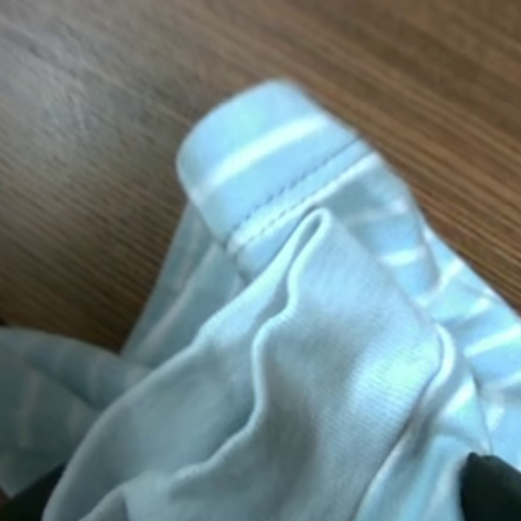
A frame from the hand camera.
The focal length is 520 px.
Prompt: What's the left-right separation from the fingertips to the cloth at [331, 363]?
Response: 0.006 m right

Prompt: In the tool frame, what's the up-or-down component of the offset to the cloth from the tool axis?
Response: 0.025 m up

